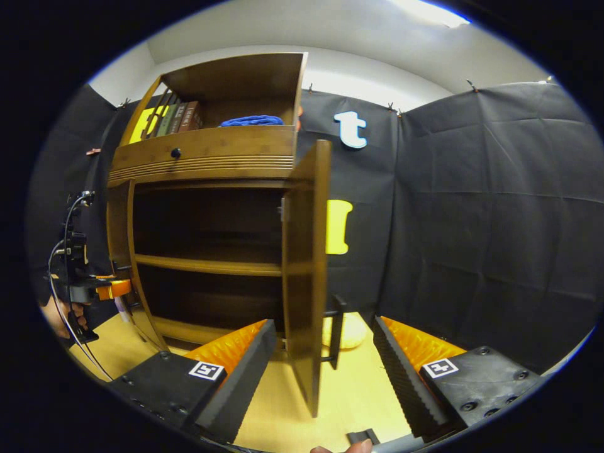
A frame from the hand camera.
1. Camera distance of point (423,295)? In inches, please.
33.2 inches
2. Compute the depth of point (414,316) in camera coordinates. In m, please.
0.861 metres
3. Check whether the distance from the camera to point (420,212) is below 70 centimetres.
No
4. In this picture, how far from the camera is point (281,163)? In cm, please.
42.4 centimetres
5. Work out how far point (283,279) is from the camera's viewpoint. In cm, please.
43.3 centimetres
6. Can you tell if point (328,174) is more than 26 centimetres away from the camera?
No
